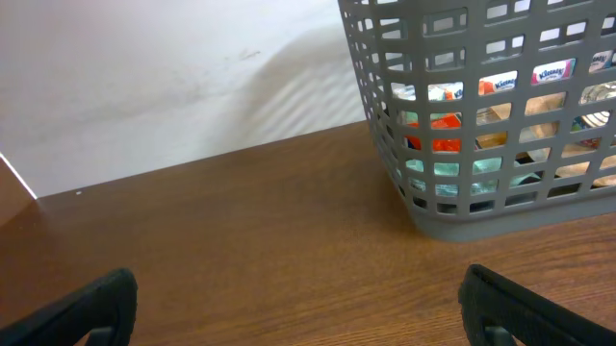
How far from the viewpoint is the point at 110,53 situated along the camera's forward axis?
53.5 centimetres

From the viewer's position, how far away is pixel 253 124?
0.62 meters

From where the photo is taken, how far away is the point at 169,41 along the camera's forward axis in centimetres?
53.5

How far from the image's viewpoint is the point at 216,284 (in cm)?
33.5

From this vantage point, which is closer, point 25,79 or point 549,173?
point 549,173

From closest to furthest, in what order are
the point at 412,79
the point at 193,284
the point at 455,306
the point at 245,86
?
the point at 412,79
the point at 455,306
the point at 193,284
the point at 245,86

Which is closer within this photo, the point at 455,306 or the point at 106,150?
the point at 455,306

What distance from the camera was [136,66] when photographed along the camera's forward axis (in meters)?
0.55

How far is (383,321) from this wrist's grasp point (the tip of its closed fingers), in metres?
0.20

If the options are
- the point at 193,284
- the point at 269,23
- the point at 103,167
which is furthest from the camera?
the point at 103,167

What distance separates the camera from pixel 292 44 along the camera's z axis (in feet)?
1.82

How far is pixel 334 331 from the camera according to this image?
26.1 centimetres

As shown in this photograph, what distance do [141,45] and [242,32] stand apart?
17.4 centimetres

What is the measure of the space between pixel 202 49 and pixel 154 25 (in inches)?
3.28

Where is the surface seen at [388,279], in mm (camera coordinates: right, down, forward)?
(74, 99, 293)

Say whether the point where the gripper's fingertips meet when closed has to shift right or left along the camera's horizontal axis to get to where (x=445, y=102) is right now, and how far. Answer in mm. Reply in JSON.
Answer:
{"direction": "right", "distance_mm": 97}

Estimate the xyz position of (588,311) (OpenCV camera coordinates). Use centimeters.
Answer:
(20.7, 10.2, 22.9)

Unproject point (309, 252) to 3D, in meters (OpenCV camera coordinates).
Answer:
(0.000, 0.086, 0.345)

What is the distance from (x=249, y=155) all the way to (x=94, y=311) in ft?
1.77

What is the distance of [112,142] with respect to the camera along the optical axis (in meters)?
0.61

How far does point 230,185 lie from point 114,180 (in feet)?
1.01

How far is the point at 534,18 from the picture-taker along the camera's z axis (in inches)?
7.26

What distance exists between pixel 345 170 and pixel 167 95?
36.1 cm

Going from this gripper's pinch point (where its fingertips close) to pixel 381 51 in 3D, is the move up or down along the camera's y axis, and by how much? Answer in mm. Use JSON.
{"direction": "up", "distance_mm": 123}

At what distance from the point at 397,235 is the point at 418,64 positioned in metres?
0.19

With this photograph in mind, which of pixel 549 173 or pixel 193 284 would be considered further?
pixel 193 284

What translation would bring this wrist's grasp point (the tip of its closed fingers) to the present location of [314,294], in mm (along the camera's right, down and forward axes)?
(6, 81, 201)
